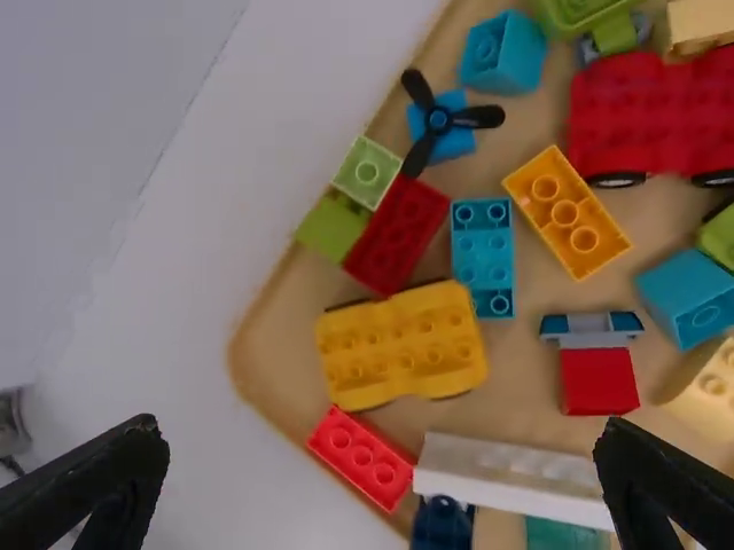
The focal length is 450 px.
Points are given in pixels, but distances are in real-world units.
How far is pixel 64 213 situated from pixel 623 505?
33.8 cm

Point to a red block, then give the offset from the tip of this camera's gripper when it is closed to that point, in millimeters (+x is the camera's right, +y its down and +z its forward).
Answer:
(599, 384), offset (108, 17, 122)

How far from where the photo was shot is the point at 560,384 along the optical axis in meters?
0.244

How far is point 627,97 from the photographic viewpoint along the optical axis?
0.213 meters

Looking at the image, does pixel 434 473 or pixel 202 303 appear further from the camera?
pixel 202 303

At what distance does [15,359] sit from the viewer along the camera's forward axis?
0.331 m

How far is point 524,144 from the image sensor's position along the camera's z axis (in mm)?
252

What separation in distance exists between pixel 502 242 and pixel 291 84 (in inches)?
6.73

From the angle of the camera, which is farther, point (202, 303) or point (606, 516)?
point (202, 303)

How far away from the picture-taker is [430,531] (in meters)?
0.234

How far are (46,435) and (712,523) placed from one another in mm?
427

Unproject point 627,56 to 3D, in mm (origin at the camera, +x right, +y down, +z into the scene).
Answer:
(119, -106, 211)

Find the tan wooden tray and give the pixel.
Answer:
(258, 345)

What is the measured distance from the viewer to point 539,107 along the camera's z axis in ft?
0.818

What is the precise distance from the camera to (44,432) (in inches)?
13.68

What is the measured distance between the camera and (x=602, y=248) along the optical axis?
22.1 cm

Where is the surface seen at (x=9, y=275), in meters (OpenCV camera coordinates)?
(-0.241, -0.003, 0.291)

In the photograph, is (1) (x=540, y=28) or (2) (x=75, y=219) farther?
(2) (x=75, y=219)

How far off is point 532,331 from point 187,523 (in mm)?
272
